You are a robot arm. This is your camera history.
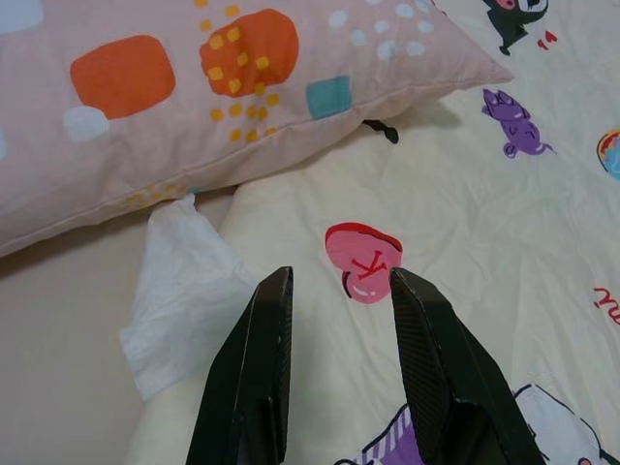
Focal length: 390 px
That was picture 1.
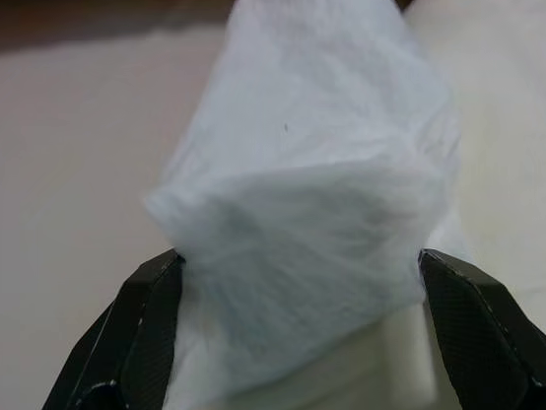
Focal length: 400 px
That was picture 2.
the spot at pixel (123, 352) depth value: 6.9 centimetres
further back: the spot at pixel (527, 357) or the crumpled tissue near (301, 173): the crumpled tissue near (301, 173)
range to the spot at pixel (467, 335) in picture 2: 8.2 centimetres
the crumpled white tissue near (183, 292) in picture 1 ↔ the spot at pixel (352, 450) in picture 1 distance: 16.2 centimetres
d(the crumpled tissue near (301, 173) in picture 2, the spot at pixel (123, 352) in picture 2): 5.5 centimetres
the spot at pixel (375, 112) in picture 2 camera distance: 10.8 centimetres
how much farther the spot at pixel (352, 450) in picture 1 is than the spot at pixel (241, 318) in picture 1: 17.9 centimetres
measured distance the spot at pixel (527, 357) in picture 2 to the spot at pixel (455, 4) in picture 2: 13.7 centimetres
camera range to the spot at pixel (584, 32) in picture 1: 59.0 centimetres
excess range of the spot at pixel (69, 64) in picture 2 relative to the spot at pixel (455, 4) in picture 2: 3.5 centimetres
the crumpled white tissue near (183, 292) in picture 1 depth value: 27.8 centimetres
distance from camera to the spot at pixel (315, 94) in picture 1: 28.7 centimetres
